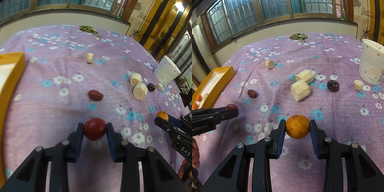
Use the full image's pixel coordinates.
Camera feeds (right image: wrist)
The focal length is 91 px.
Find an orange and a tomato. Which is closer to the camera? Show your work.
Orange: pixel (297, 127), depth ≈ 10.1 cm
Tomato: pixel (231, 106), depth ≈ 15.3 cm
Depths: 10.1 < 15.3
Closer to the camera: orange
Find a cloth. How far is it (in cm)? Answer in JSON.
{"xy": [341, 106], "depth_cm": 16.3}
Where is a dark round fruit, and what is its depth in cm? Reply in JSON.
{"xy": [333, 86], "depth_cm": 17.7}
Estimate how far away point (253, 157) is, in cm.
6.3
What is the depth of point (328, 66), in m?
0.245
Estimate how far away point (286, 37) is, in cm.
51.2
